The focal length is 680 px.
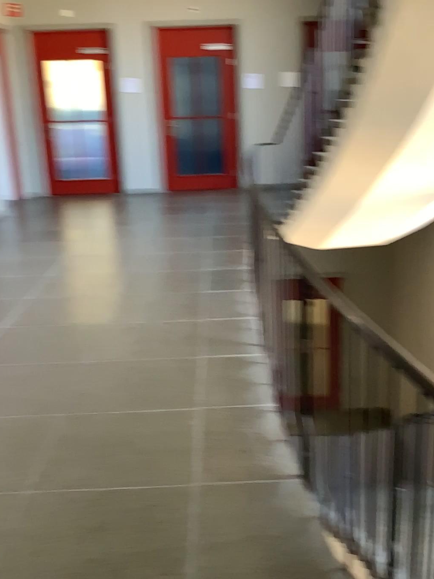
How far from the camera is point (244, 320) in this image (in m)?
4.62

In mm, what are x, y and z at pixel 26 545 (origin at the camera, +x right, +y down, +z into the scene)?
(-677, 909, 2493)

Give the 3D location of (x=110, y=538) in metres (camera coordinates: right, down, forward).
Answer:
(-0.38, 0.90, 2.51)

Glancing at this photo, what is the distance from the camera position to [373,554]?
3.76 metres

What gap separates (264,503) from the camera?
2.68 metres

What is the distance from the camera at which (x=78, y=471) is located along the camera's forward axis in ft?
9.66

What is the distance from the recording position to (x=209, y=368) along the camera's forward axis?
12.9 ft

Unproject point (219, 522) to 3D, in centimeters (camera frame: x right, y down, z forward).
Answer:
(1, 86, 257)

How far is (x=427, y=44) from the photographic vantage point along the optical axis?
3.72 meters

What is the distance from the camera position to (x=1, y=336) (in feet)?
14.9

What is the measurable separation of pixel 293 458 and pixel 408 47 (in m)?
2.36

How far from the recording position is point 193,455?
3.04m

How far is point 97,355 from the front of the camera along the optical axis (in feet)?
13.7
